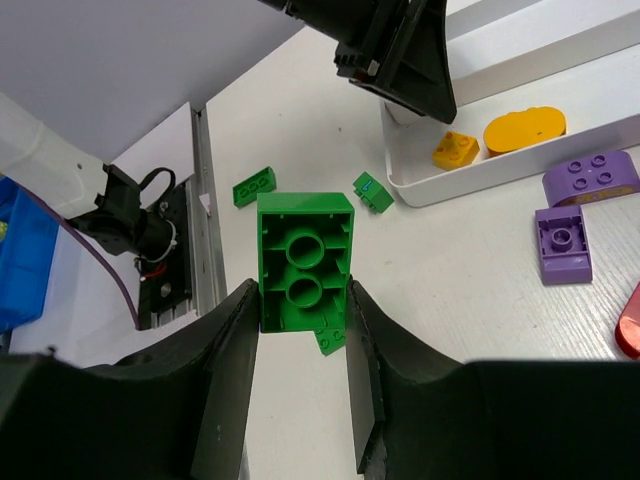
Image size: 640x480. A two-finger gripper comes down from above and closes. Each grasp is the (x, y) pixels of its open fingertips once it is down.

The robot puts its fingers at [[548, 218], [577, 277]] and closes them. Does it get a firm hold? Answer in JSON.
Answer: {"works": false, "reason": "too_narrow"}

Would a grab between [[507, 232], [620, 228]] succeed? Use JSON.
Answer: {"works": true}

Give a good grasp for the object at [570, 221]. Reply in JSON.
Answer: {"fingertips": [[524, 251], [603, 242]]}

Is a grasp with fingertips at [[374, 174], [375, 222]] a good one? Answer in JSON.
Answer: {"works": true}

